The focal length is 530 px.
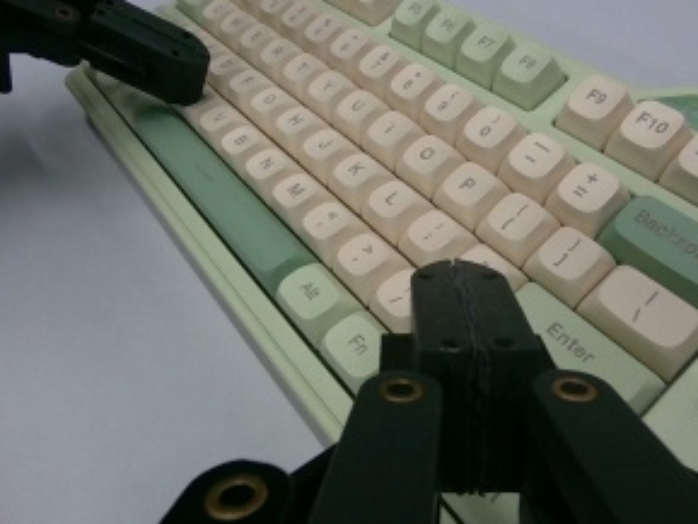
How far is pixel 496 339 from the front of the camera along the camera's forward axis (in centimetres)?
7.3

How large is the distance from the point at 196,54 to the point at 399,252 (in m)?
0.115

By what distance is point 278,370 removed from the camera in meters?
0.151

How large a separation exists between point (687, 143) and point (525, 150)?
0.044 m

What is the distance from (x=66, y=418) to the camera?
18.6 centimetres

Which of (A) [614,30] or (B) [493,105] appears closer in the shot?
(B) [493,105]

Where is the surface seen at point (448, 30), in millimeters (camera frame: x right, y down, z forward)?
(36, -85, 189)

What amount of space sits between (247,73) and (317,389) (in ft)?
0.464

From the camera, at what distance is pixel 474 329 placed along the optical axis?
77mm

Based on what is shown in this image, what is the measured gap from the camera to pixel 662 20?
217 millimetres

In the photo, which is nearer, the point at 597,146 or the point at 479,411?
the point at 479,411

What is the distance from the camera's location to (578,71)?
17.0cm

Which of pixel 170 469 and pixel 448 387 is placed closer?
pixel 448 387

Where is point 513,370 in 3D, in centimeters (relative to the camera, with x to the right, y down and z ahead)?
(2.3, 1.5, 7.1)

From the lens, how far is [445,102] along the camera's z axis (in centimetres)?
17.3

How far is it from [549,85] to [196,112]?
5.32 inches

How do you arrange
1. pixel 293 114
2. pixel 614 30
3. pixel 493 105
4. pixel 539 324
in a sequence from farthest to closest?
pixel 614 30 > pixel 293 114 > pixel 493 105 > pixel 539 324

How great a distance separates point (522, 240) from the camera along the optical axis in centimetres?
13.9

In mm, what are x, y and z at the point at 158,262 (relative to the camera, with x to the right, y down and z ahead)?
(-74, 0, 217)

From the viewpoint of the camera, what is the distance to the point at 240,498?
0.056 meters

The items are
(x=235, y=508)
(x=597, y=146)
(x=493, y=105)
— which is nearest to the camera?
(x=235, y=508)

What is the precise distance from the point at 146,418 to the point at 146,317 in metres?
0.040

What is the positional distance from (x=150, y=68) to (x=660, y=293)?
0.187 metres
